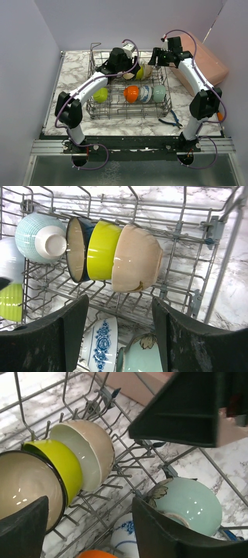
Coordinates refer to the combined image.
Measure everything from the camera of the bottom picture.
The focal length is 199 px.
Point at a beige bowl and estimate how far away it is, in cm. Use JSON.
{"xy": [96, 448], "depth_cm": 26.4}
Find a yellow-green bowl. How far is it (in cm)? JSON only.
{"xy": [59, 460], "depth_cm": 25.8}
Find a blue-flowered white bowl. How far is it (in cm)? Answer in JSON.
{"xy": [123, 537], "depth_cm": 27.6}
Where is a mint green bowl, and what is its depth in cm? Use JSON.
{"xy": [186, 504], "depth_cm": 28.8}
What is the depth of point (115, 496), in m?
0.403
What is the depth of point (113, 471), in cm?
41.7
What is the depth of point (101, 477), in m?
0.281
